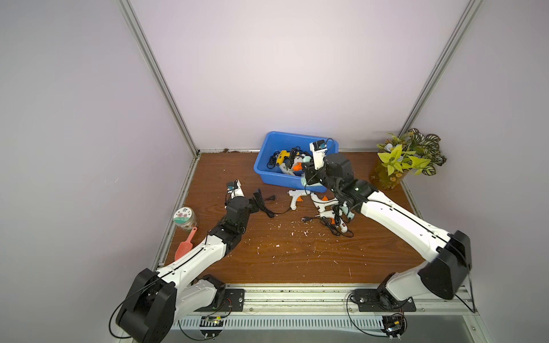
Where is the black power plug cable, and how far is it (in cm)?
(258, 199), 77.0 cm
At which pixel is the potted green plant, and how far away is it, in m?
(398, 156), 0.884 m
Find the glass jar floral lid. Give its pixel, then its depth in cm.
(185, 217), 88.1 cm
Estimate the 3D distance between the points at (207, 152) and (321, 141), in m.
0.852
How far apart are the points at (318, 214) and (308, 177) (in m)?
0.343
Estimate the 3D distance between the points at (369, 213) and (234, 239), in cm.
38.9
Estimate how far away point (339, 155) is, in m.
0.582
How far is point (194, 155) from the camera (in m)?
1.268
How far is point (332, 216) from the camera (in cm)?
94.9
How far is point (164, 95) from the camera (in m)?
0.960
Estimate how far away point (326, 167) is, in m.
0.589
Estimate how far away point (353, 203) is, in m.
0.547
